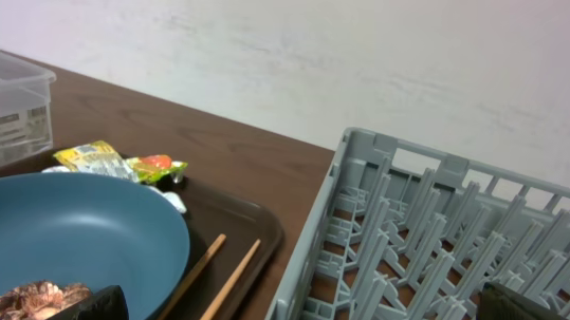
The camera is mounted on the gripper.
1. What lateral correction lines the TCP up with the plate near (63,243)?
21.4cm left.
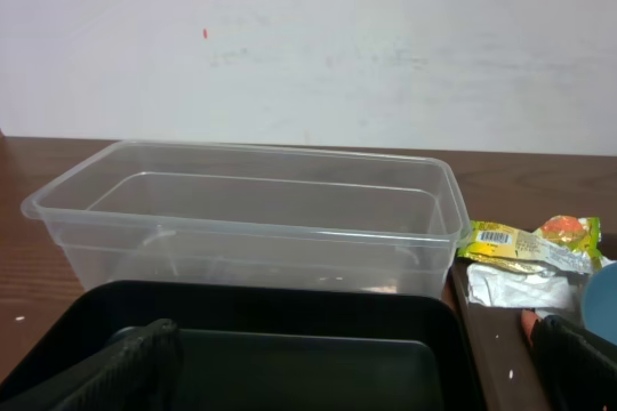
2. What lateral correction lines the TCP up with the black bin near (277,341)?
6.2cm left.
